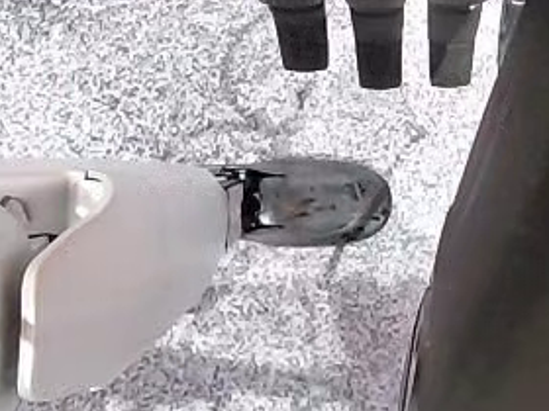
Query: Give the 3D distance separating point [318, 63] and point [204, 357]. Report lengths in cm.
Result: Close to 37.8 cm.
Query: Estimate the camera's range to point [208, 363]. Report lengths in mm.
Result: Estimated at 512 mm.
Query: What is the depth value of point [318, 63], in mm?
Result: Approximately 176 mm.
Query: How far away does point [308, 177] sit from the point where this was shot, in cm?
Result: Maybe 48.1 cm.
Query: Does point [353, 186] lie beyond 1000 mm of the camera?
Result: no
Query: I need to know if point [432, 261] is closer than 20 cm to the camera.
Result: no
